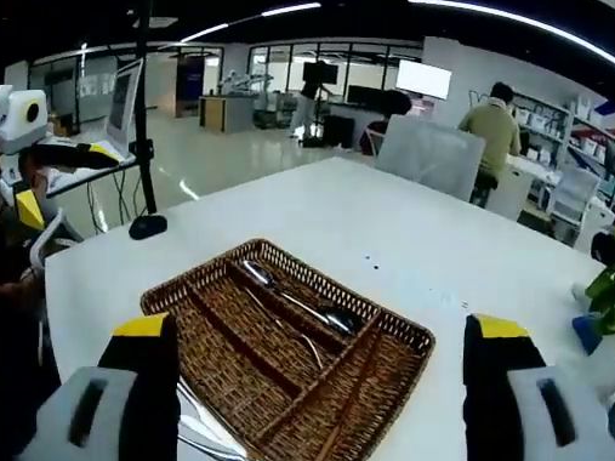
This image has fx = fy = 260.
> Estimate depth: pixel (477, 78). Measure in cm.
381.5
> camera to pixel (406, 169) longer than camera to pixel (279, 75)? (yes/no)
no
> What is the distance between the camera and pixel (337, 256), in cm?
53.1
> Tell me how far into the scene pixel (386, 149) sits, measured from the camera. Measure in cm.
108.1
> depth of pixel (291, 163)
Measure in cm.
360.0
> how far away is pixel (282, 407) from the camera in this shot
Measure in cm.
25.6
